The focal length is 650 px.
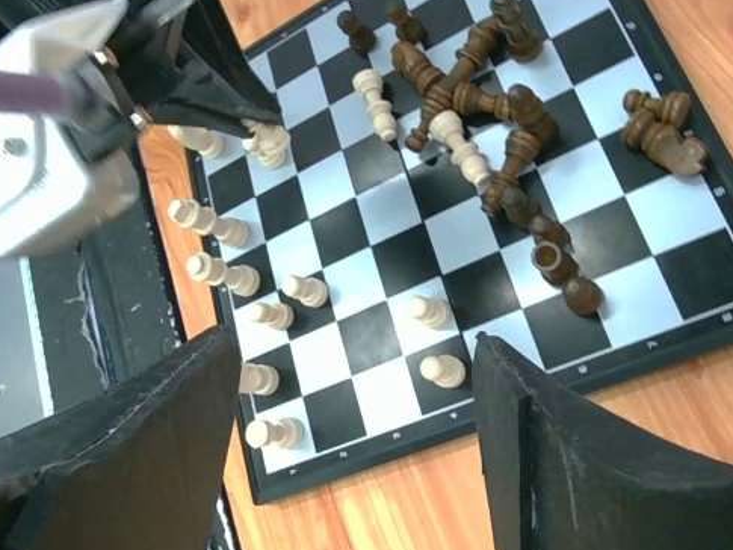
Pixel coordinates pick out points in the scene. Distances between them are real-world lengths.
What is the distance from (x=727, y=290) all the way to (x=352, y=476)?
0.205 meters

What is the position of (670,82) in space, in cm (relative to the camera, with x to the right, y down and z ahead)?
(14.2, -9.0, 29.8)

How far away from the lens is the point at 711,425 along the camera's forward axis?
27.6 cm

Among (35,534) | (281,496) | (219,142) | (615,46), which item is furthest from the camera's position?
(219,142)

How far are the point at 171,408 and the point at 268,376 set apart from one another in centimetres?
25.9

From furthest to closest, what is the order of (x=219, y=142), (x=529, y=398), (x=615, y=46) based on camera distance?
(x=219, y=142) > (x=615, y=46) > (x=529, y=398)

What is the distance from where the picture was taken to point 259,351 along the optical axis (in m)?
0.373

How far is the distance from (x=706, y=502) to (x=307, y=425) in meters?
0.317

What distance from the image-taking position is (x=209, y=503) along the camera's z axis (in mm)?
124

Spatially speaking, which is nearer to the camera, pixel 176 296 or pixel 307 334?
pixel 307 334

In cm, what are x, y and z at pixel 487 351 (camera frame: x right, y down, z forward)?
(2.4, 1.5, 12.7)

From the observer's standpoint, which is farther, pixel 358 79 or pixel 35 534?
pixel 358 79

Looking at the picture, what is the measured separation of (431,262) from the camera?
33.5 cm

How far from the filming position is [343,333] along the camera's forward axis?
350mm

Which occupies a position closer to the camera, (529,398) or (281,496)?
(529,398)

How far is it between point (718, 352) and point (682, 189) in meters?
0.074

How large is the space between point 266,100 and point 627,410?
22.3 centimetres

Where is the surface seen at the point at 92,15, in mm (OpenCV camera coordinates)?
(-80, -76, 190)

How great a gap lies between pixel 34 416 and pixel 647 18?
0.466 m

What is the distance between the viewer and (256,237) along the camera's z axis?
1.284ft

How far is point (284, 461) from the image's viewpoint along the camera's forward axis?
35.1 centimetres

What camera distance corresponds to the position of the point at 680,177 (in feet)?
0.942

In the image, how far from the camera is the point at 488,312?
1.034ft
